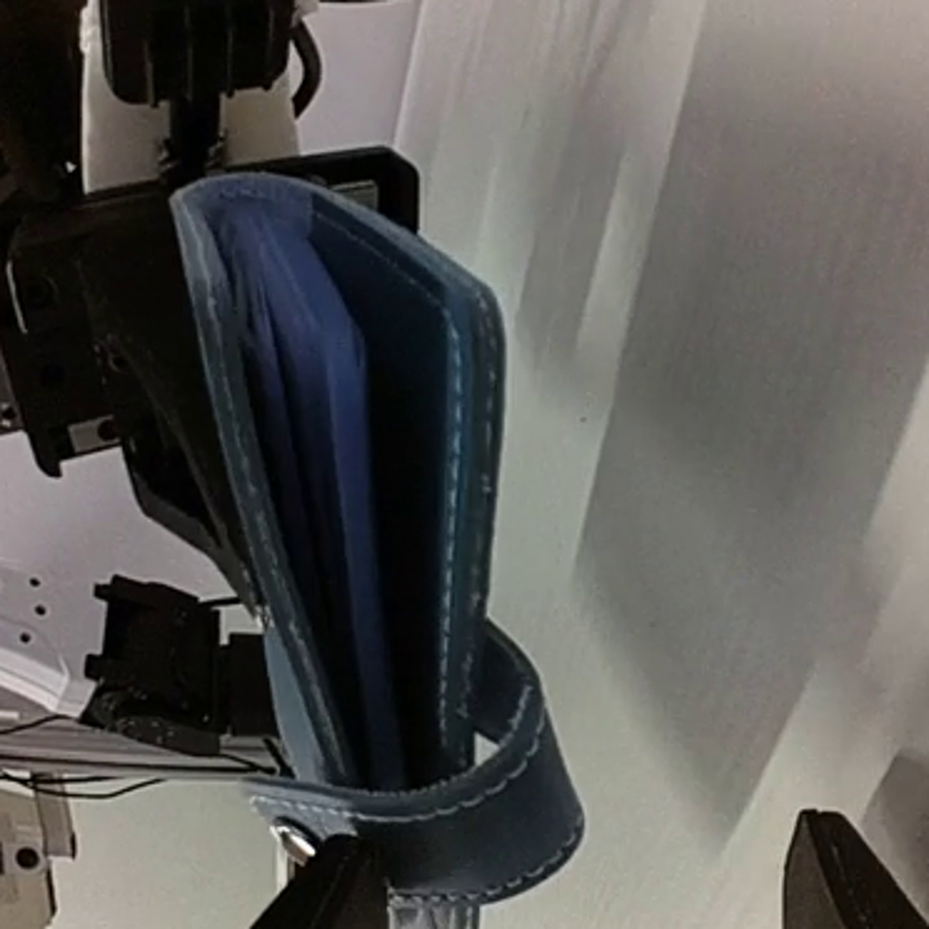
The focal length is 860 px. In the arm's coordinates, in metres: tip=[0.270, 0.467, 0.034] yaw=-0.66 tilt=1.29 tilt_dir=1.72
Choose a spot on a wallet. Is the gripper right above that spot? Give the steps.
Wallet: at (468, 830)
Going straight down, the gripper lands at: (563, 876)
Gap right in the image ≈ 0.000 m
Gap up in the image ≈ 0.008 m
Image right, in the arm's axes = (cos(yaw), sin(yaw)) = (cos(-0.66), sin(-0.66)) = (0.790, -0.613)
Image up, in the arm's axes = (-sin(yaw), cos(yaw)) = (0.613, 0.790)
Move = gap right · image right + gap up · image up = 0.000 · (0.790, -0.613) + 0.008 · (0.613, 0.790) = (0.005, 0.006) m
Target = tip + move = (0.270, 0.467) + (0.005, 0.006) = (0.275, 0.473) m
Length of the move = √(0.005² + 0.006²) = 0.008 m
Lined up (within 0.02 m)? 0.008 < 0.02, so yes
